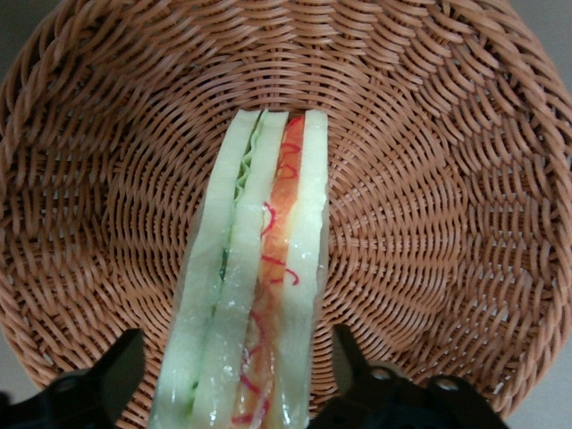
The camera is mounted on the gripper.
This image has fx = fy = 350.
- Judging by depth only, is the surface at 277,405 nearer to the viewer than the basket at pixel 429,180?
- yes
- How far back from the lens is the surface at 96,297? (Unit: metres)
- around 0.205 metres
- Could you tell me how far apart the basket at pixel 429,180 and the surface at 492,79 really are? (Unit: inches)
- around 2.3 inches
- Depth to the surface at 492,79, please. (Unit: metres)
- around 0.158 metres
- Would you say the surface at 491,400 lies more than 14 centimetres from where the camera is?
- yes
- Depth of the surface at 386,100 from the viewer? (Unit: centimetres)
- around 18.8 centimetres
